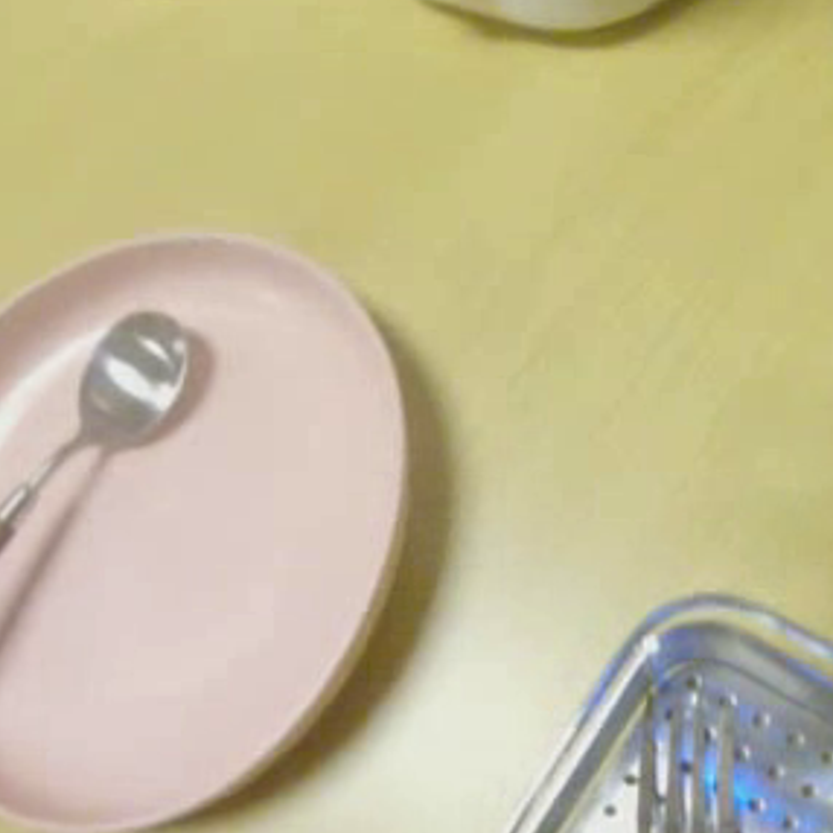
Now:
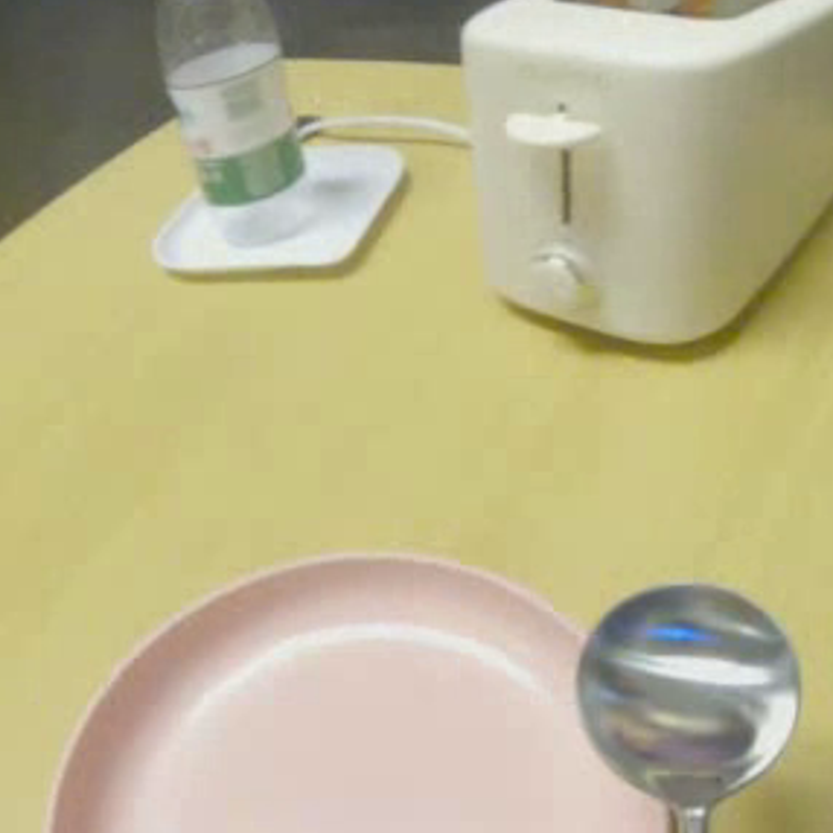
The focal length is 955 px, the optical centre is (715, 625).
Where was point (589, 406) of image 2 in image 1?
[475, 91]
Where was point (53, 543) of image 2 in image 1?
out of view
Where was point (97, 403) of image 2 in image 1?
[22, 115]
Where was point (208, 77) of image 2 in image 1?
out of view
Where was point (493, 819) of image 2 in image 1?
[261, 517]
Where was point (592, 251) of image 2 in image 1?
out of view
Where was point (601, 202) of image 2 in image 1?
out of view
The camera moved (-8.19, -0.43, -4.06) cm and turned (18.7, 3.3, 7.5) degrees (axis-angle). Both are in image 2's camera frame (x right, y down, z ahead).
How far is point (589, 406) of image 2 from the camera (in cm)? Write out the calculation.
Match in image 1: (475, 91)
Lens distortion: too large to triangulate
Depth by eye ~ 40.1 cm
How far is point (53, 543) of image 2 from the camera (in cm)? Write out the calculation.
Match in image 1: out of view, so can't triangulate
Depth by eye ~ 35.7 cm
